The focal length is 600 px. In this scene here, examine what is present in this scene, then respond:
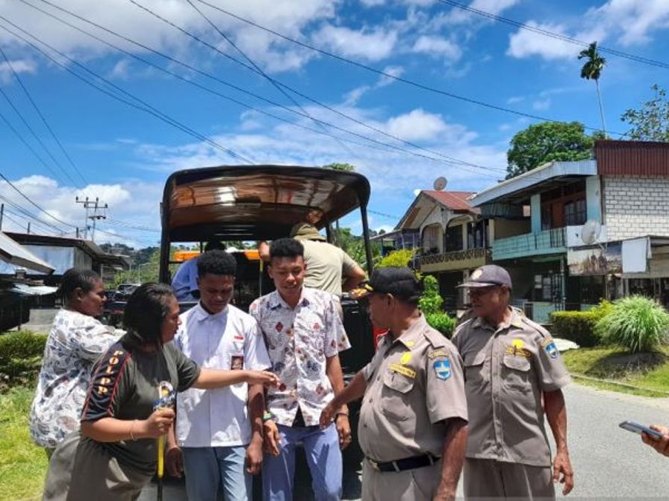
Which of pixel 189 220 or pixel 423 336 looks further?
pixel 189 220

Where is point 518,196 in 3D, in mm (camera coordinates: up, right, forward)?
(2429, 8218, 27377)

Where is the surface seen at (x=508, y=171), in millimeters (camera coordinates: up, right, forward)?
(6332, 13978, 49116)

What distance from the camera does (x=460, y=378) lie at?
242cm

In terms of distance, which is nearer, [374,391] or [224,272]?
[374,391]

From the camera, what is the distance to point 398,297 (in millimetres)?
2582

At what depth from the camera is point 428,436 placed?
2.40m

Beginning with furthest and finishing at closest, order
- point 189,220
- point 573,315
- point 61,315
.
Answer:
point 573,315
point 189,220
point 61,315

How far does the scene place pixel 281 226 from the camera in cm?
677

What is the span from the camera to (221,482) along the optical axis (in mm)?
2999

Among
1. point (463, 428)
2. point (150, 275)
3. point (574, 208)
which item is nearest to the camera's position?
point (463, 428)

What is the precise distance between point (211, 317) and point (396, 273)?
1.08m

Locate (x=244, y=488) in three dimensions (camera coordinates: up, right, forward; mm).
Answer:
(-1174, -442, 2951)

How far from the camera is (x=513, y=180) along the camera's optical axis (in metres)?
26.1

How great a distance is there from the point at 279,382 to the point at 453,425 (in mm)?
1152

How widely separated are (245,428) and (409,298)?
110 cm

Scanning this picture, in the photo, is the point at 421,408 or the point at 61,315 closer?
the point at 421,408

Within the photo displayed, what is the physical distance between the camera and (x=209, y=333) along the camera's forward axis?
10.2ft

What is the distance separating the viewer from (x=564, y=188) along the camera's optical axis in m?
24.6

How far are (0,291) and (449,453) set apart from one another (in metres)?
26.4

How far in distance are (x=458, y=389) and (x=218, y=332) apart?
1.31m

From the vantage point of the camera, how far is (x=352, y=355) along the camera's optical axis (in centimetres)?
461

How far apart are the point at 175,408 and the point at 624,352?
12476 millimetres
